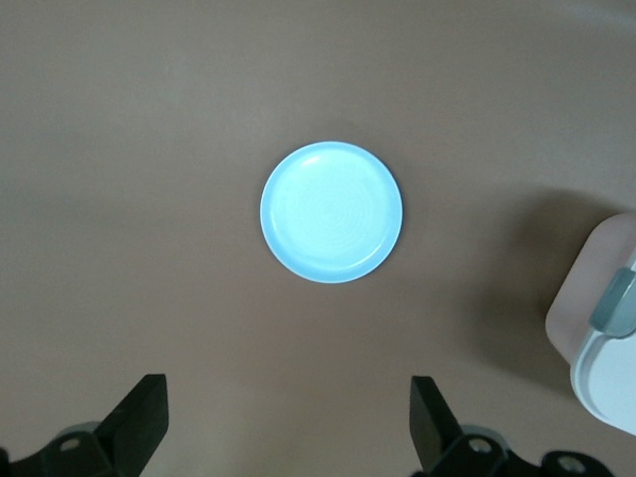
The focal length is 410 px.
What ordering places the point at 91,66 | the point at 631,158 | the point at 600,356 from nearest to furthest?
the point at 600,356
the point at 631,158
the point at 91,66

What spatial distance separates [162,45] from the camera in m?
0.543

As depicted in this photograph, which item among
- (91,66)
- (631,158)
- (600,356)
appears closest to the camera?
(600,356)

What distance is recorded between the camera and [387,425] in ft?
1.991

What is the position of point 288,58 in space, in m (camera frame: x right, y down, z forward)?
(-0.038, -0.231, 0.529)

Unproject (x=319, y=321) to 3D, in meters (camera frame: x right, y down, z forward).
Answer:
(0.001, 0.118, 0.589)

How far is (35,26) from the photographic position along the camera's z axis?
1.824 feet

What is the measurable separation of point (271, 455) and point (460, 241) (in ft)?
1.428

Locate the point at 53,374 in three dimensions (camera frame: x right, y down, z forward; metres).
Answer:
(-0.426, 0.219, 0.653)

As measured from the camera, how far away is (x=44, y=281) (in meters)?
0.625

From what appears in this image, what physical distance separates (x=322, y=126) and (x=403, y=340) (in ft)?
1.031

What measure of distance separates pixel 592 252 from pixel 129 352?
655 mm

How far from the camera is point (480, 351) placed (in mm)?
572

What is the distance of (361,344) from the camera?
1.930 feet

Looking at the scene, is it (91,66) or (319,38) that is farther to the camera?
(91,66)

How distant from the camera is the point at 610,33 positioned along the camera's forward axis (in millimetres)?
486

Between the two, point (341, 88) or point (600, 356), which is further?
point (341, 88)

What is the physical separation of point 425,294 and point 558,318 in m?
0.163

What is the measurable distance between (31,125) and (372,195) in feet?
1.616

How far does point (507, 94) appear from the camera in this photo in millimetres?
509

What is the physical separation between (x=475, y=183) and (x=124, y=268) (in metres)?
0.509

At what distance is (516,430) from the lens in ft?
1.928

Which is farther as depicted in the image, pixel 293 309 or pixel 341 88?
pixel 293 309
